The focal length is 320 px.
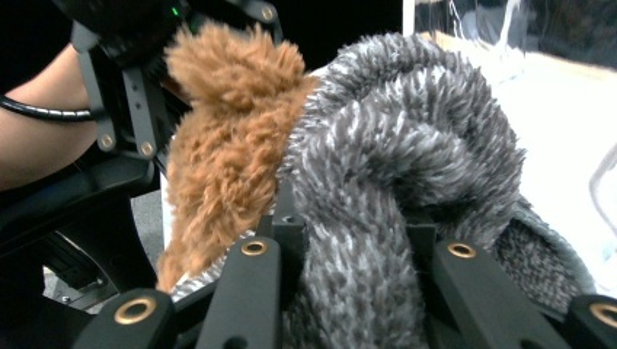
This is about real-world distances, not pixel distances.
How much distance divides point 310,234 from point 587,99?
41.5 centimetres

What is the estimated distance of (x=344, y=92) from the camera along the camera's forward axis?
8.4 cm

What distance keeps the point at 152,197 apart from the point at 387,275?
185.1 centimetres

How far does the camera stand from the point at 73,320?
1.118 ft

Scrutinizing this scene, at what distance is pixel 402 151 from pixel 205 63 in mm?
121

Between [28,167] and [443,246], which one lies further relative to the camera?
[28,167]

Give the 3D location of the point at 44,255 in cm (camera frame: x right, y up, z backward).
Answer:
(-100.9, -31.0, -120.0)

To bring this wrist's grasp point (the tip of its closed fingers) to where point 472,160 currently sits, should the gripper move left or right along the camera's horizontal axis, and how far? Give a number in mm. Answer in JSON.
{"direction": "right", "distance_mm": 33}

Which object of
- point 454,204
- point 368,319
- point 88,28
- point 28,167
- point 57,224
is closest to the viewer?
point 368,319

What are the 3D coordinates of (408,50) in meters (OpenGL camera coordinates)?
(0.026, 0.033, -0.083)

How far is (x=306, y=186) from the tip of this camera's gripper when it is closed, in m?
0.037

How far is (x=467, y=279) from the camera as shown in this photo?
6.1cm

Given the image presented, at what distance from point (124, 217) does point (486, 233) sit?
20.43 inches

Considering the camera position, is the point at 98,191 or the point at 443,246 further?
the point at 98,191

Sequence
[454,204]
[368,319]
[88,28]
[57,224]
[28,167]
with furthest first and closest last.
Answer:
[57,224], [28,167], [88,28], [454,204], [368,319]

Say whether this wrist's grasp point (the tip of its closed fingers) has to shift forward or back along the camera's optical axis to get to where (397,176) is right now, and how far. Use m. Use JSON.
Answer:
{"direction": "back", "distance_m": 0.035}

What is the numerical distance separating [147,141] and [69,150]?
0.806 feet

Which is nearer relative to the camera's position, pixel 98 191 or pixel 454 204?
pixel 454 204

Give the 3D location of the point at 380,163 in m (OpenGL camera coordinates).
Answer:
(0.017, 0.002, -0.074)

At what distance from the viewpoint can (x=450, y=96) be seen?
0.078 meters

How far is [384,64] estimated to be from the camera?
8.2cm

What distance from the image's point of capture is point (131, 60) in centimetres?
17.0

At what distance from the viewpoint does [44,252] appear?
3.921 ft

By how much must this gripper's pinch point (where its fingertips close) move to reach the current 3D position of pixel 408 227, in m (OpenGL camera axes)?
(0.015, -0.006, 0.037)

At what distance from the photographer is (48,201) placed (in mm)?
417

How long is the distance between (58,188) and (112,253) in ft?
0.421

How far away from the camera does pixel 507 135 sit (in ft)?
0.275
